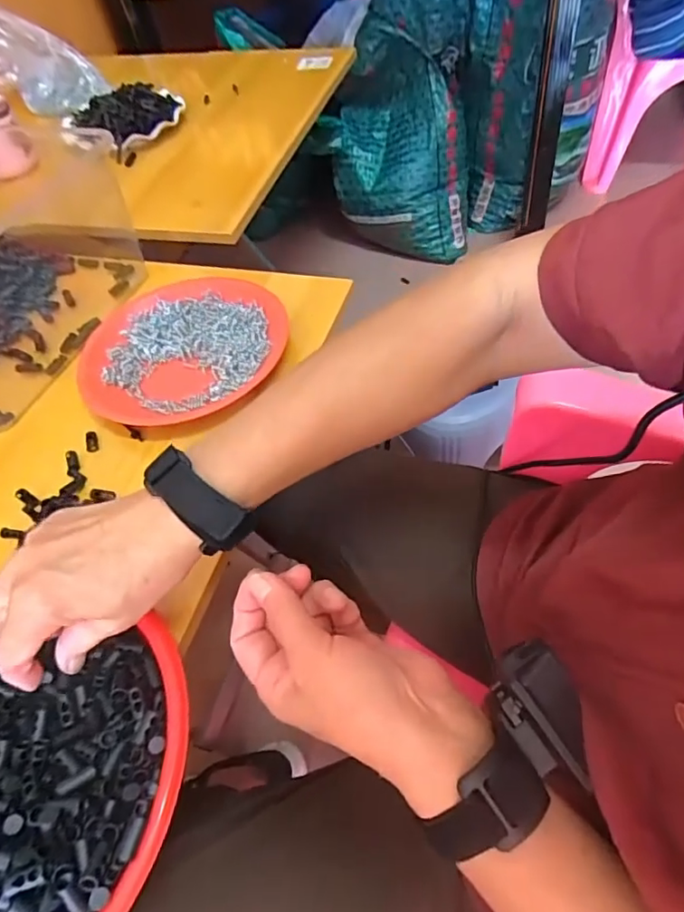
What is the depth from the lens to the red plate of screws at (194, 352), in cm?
50.8
